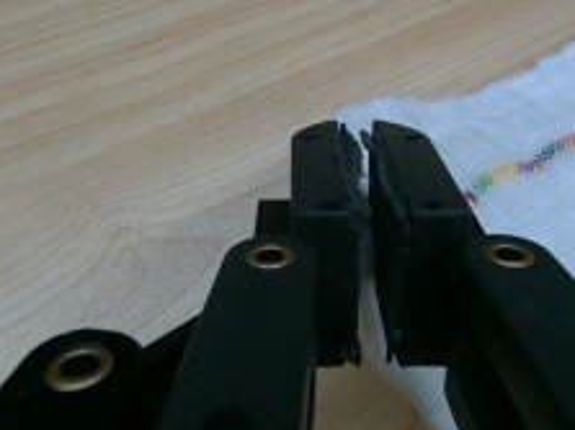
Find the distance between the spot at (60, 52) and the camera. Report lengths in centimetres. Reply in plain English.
In camera coordinates, the spot at (60, 52) has a depth of 18.0 cm.

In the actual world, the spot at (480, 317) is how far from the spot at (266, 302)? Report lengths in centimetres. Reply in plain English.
The distance of the spot at (480, 317) from the spot at (266, 302) is about 2.7 cm.

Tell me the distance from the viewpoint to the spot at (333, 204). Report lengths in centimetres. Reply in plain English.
As far as I can tell, the spot at (333, 204) is 8.8 cm from the camera.

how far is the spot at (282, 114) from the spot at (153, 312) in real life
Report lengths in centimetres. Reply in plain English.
The Euclidean distance from the spot at (153, 312) to the spot at (282, 114) measures 7.0 cm.

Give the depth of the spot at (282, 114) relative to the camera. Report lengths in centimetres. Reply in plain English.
Along the camera's viewing axis, the spot at (282, 114) is 17.1 cm out.

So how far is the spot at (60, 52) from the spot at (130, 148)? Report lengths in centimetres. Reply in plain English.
The actual distance between the spot at (60, 52) and the spot at (130, 148) is close to 4.5 cm.

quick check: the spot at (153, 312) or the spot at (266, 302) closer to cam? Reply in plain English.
Looking at the spot at (153, 312) and the spot at (266, 302), what sits nearer the lens is the spot at (266, 302).

